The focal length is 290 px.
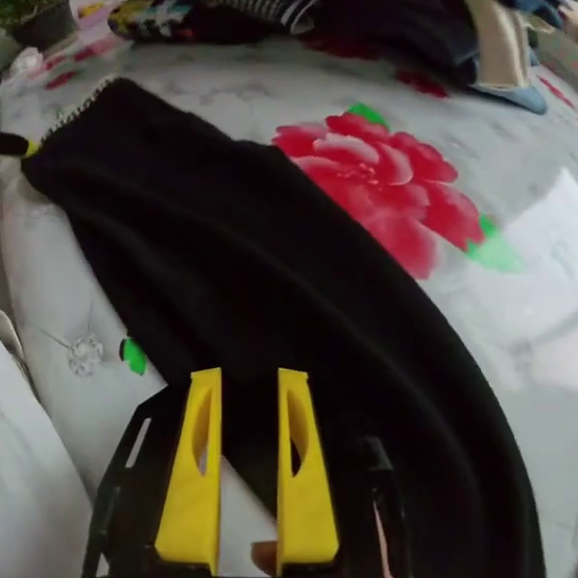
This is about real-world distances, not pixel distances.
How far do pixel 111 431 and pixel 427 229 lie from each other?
0.336 meters

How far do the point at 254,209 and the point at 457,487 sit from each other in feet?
0.905

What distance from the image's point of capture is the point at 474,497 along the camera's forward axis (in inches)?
6.62

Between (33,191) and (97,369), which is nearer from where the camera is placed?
(97,369)

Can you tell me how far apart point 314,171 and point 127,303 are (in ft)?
0.732

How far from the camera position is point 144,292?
0.743 ft

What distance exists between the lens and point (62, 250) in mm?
258

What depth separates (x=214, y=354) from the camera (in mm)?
203

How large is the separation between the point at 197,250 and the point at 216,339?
3.06 inches

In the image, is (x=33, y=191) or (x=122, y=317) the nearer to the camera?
(x=122, y=317)

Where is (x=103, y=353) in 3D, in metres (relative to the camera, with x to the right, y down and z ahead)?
(-0.154, 0.046, 0.209)

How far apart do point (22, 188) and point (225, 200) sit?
0.339 meters

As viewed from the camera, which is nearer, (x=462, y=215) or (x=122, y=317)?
(x=122, y=317)

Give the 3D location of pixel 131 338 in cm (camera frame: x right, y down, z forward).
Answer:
(-12.8, 3.5, 21.6)

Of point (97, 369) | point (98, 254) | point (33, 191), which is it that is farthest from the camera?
point (33, 191)

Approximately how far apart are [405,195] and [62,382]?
374mm

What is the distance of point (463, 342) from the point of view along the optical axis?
23.1 cm

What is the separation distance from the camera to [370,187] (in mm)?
301

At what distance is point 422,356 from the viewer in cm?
20.9

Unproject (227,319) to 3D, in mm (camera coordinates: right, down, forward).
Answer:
(-45, 22, 215)

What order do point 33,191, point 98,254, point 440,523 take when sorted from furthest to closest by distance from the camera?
1. point 33,191
2. point 98,254
3. point 440,523

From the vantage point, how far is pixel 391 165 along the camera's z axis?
320 mm

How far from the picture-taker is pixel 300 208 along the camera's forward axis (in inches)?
9.98
